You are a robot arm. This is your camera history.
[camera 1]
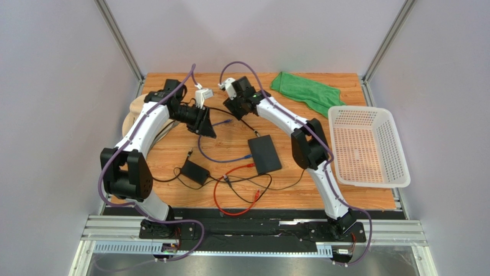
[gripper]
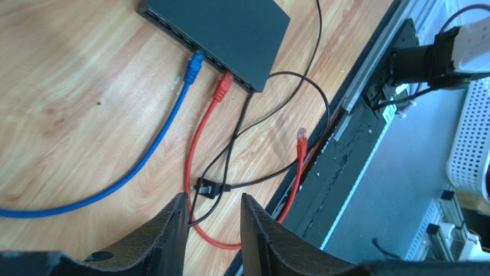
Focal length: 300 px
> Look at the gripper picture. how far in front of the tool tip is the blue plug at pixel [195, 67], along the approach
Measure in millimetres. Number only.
190
